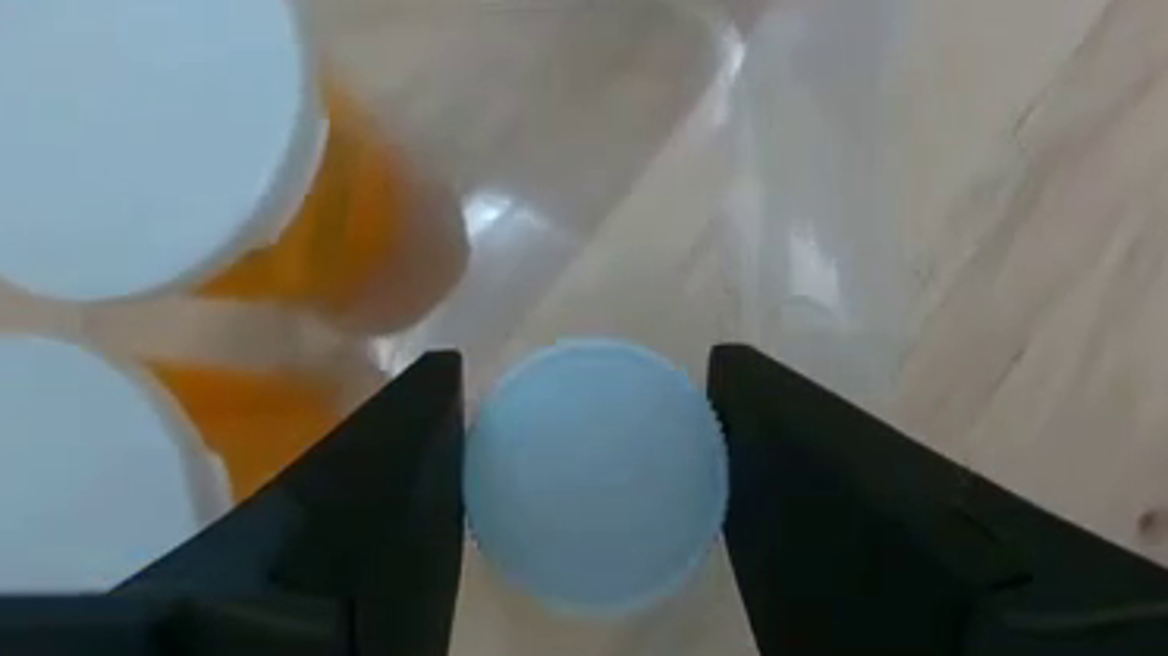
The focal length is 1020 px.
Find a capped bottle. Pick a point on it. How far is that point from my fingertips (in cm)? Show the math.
Where the fingertips would meet: pixel (584, 395), depth ≈ 11.0 cm
Capped bottle: pixel (598, 472), depth ≈ 9.8 cm
Ahead = object depth − fingertip depth = 9.8 − 11.0 = -1.2 cm
Right of the fingertips ≈ 0.0 cm
Down from the fingertips ≈ 0.5 cm
Total distance = √(ahead² + right² + down²) = √((-1.2)² + 0.0² + 0.5²) = 1.3 cm
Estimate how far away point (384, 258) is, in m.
0.175
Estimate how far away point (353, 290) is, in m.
0.170
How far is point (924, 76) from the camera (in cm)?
17.1
